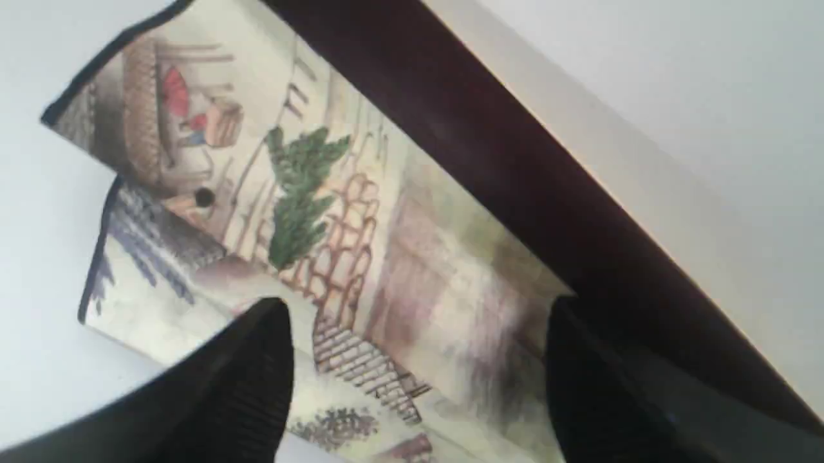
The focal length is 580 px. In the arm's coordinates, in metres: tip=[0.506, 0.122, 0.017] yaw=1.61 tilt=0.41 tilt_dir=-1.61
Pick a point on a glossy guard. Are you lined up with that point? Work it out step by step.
Glossy guard: at (514, 166)
Where the gripper would land: (441, 311)
Offset right in the picture: about 0.013 m
Offset up in the picture: about 0.035 m
Picture right, in the arm's axes = (cos(yaw), sin(yaw)) = (cos(1.61), sin(1.61)) = (-0.039, 0.999)
Picture up, in the arm's axes = (-sin(yaw), cos(yaw)) = (-0.999, -0.039)
Move = offset right * picture right + offset up * picture up = 0.013 * (-0.039, 0.999) + 0.035 * (-0.999, -0.039) = (-0.035, 0.012) m
New position = tip + move = (0.506, 0.122) + (-0.035, 0.012) = (0.471, 0.134) m
Distance to move = sqrt((-0.035)^2 + 0.012^2) = 0.037 m
Lined up (within 0.02 m)? 0.037 >= 0.02, so no
